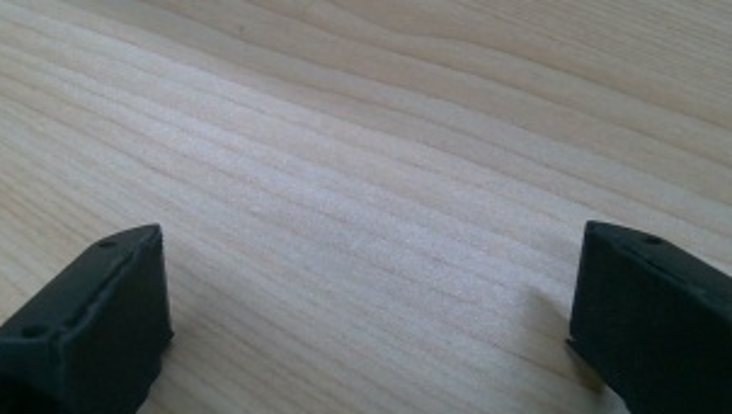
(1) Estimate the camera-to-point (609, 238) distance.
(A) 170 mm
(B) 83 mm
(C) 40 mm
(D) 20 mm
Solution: (B)
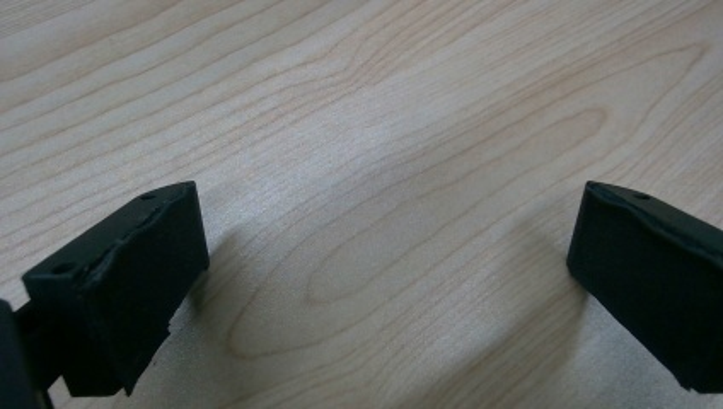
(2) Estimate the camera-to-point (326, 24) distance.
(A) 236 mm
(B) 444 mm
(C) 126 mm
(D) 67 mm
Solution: (C)
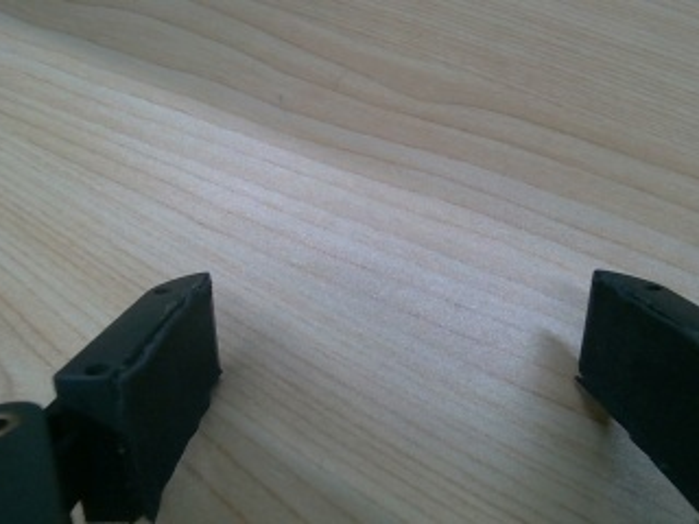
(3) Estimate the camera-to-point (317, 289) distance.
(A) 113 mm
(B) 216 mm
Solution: (A)
